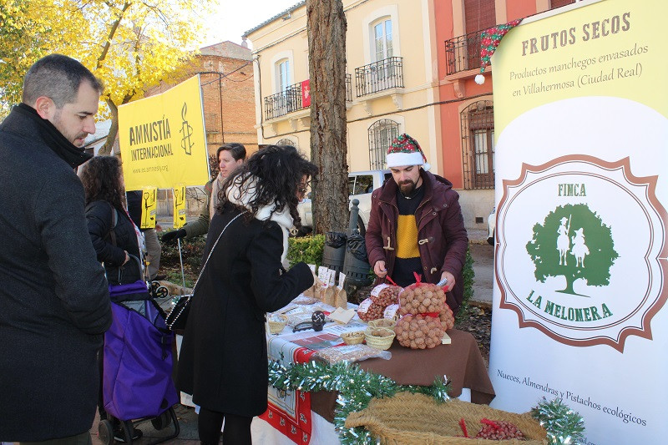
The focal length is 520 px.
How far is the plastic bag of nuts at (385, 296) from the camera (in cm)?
276.2
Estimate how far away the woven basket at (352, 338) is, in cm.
247.7
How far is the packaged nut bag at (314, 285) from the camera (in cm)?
347.3
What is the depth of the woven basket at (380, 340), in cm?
235.9
